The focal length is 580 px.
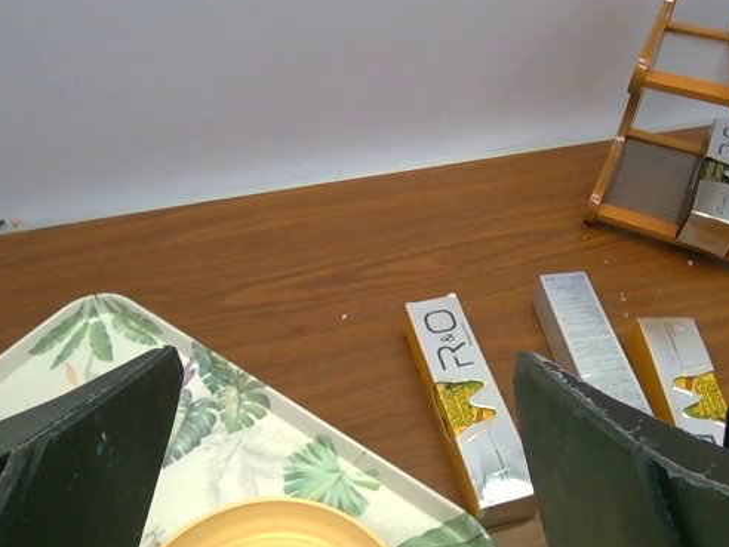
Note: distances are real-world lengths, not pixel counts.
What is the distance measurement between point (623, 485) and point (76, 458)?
0.288 feet

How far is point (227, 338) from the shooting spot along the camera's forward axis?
1.757ft

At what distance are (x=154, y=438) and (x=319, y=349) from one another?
392mm

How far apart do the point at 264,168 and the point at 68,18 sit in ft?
0.826

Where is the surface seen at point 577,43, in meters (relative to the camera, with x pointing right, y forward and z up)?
(0.252, 0.674, 0.272)

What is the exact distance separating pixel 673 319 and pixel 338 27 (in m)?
0.432

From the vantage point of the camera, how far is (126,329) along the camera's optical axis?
540mm

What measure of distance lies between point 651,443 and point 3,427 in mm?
102

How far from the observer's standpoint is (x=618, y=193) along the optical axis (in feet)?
2.085

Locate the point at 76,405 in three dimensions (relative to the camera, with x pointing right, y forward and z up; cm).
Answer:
(-5.1, 10.3, -2.3)

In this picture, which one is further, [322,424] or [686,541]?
[322,424]

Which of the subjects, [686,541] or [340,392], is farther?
[340,392]

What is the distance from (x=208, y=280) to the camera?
23.11 inches

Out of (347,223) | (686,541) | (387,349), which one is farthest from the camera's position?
(347,223)

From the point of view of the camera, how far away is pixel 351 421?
0.473 metres

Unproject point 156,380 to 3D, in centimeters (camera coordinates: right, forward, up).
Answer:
(-4.8, 13.3, -2.5)

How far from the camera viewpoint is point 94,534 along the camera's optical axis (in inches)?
4.08

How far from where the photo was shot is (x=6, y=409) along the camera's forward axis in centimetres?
48.9

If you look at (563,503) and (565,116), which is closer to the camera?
(563,503)

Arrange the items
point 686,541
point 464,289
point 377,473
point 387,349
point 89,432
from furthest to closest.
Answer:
point 464,289 > point 387,349 > point 377,473 > point 89,432 > point 686,541

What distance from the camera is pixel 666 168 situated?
0.660 m

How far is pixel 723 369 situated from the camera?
0.492 m

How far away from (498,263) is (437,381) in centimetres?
18.8
